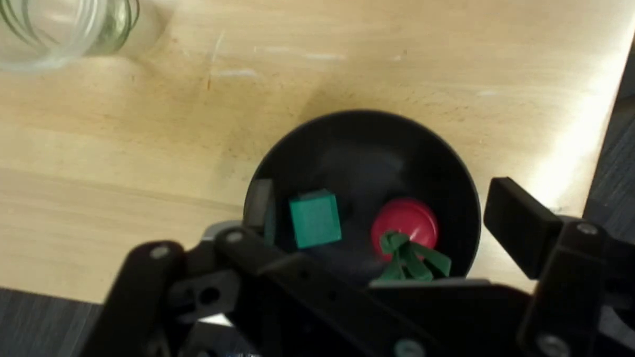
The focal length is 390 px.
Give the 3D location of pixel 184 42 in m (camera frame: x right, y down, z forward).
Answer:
(-0.113, -0.115, 0.330)

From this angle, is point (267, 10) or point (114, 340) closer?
point (114, 340)

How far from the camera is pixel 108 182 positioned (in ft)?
1.179

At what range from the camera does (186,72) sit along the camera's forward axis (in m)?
0.335

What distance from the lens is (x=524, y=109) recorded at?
0.317m

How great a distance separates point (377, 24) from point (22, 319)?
67.84 inches

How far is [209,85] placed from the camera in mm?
335

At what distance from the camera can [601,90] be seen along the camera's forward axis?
30.9 cm

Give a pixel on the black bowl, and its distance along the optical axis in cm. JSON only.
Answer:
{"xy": [354, 145], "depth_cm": 32.6}

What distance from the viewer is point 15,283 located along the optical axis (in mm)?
387

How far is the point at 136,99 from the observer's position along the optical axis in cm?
34.3

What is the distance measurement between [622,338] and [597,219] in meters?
0.440

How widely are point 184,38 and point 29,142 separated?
0.176 metres

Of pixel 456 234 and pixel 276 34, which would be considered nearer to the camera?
pixel 456 234

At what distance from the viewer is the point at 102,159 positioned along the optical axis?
1.167ft

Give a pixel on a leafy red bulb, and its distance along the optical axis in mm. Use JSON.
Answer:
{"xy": [405, 217], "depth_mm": 295}

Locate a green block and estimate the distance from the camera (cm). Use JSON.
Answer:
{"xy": [317, 220], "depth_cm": 31.6}

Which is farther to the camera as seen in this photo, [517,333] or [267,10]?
[267,10]

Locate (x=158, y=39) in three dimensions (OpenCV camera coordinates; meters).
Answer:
(-0.135, -0.118, 0.331)

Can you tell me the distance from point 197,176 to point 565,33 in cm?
32.9
